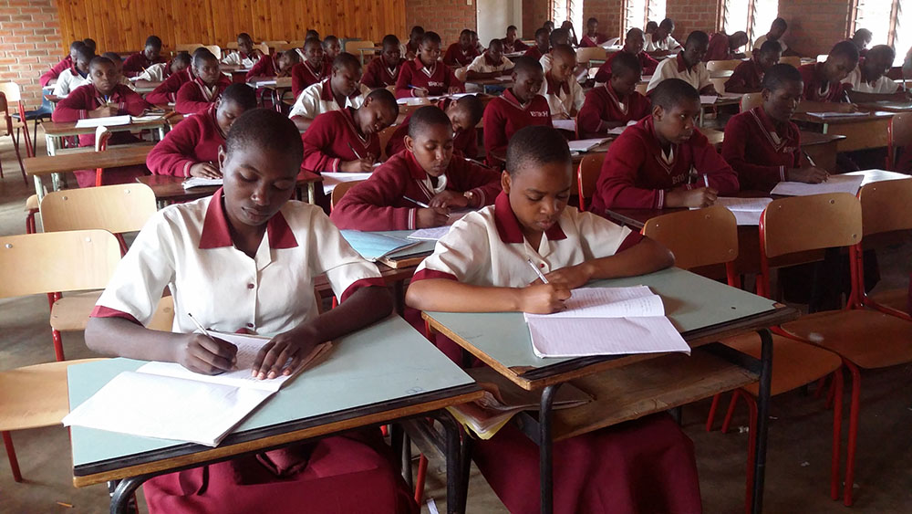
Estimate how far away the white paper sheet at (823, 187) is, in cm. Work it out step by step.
Edges: (774, 187), (862, 184)
Real size ≈ 34.2 cm
Apparent size = √((862 - 774)² + (187 - 184)²) = 88 px
Focal length ≈ 770 px
Distance = focal length × real size / apparent size = 770 × 34.2 / 88 = 299.3 cm
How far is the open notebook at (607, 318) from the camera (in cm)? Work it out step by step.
Edges: (527, 325), (670, 321)
Real size ≈ 28.6 cm
Apparent size = √((670 - 527)² + (325 - 321)²) = 143 px
Distance = focal length × real size / apparent size = 770 × 28.6 / 143 = 154.0 cm
